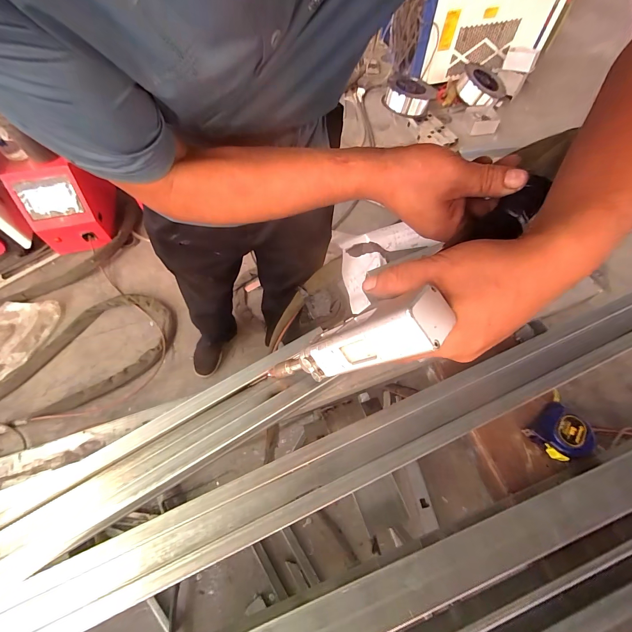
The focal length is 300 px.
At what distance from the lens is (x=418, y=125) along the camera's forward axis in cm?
200.5

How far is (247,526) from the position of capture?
0.349 m

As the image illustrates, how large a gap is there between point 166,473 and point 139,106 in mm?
354

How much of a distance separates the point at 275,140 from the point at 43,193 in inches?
56.50

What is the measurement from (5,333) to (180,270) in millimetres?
1214

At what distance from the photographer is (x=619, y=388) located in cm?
122.7

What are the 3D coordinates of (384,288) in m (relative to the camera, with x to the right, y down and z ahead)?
(0.052, -0.021, 0.230)

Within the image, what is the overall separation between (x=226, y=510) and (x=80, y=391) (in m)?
1.191

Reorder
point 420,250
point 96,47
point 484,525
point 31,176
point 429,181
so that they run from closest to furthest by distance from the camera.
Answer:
point 96,47 < point 429,181 < point 484,525 < point 420,250 < point 31,176

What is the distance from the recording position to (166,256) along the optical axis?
26.71 inches

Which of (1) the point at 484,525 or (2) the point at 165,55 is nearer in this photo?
(2) the point at 165,55

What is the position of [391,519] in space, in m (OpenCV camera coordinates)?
(0.128, 0.343, 0.513)

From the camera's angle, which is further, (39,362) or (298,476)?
(39,362)

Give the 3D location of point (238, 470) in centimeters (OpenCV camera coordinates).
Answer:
(-26.5, 52.8, 103.6)

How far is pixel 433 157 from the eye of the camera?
0.251m

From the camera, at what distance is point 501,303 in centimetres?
19.3

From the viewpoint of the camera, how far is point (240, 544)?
1.107ft

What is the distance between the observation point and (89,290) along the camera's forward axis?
141.1cm

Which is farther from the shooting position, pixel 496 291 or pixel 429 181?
pixel 429 181

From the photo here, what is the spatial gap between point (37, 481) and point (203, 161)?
0.540m

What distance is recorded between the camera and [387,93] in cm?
198.3

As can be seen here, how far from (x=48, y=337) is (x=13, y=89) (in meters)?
1.492

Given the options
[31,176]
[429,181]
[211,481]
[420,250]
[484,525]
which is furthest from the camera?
[31,176]
